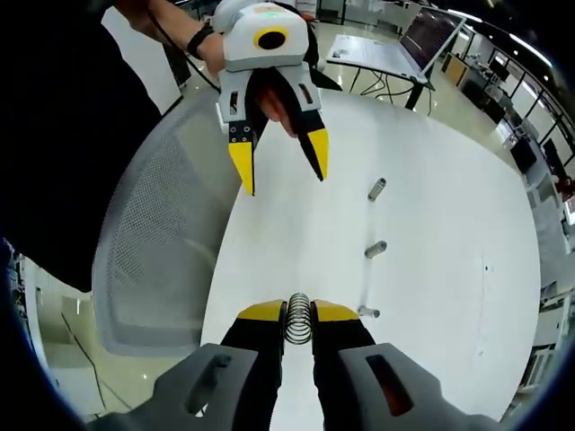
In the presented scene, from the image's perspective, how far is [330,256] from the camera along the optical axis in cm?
29.0

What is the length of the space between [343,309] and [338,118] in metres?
0.446

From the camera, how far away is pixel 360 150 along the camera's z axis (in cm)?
37.5

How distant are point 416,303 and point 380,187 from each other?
21.1cm

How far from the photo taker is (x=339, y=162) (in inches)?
14.19

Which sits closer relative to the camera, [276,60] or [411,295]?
[276,60]

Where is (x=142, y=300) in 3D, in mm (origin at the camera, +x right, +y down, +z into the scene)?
(-221, 117, 190)

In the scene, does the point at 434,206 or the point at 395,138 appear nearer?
the point at 434,206

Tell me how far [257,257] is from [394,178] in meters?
0.307

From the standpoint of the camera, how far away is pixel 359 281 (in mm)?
274

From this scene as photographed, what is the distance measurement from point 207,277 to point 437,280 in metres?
0.451

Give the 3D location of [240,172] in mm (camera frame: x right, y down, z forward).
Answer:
(-46, -39, 151)

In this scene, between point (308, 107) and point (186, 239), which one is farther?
point (186, 239)

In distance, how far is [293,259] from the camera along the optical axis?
288mm

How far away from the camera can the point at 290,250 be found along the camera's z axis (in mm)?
294

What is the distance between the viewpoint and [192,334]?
24.1cm

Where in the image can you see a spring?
(297,320)

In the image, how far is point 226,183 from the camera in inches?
14.57
